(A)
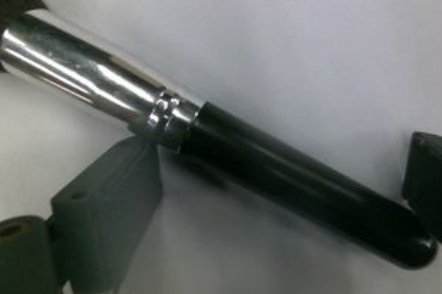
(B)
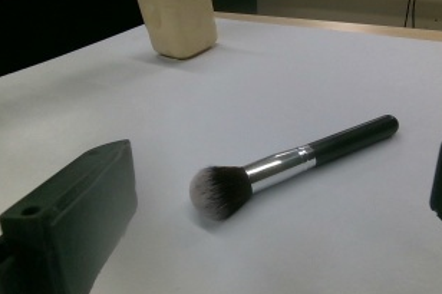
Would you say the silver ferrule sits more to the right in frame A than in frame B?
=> No
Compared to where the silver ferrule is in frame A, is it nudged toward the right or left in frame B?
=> Right
